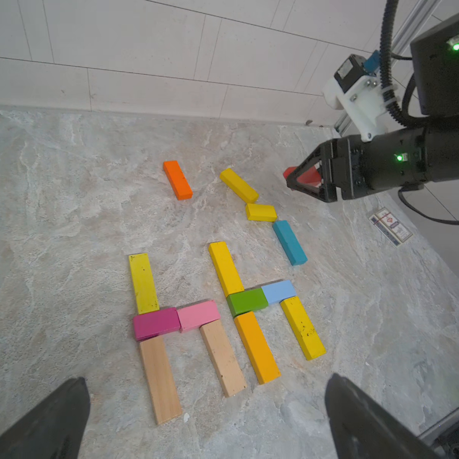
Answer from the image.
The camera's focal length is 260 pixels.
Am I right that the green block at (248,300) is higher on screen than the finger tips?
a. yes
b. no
a.
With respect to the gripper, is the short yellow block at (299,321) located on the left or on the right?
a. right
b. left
a.
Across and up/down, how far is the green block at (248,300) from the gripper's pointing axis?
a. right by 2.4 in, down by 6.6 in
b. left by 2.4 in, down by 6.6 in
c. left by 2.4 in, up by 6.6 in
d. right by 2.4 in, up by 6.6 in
a.
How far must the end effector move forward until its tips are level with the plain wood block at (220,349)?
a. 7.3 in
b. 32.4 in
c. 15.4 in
a.
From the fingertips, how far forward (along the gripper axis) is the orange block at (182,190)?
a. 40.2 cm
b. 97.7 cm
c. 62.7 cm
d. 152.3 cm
a.
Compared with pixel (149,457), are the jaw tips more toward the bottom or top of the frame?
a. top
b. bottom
a.
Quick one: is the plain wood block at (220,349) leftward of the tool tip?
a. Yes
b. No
b.
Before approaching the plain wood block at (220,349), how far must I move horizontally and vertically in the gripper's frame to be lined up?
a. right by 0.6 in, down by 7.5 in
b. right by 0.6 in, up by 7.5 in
a.
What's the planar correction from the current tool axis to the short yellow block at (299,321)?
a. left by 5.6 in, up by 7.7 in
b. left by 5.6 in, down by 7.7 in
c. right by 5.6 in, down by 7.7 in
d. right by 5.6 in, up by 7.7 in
c.
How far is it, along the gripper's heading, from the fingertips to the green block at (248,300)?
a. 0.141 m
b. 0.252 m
b.
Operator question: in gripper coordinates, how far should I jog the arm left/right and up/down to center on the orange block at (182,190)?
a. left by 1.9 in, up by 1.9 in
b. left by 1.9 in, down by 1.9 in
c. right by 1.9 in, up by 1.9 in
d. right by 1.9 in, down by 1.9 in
b.
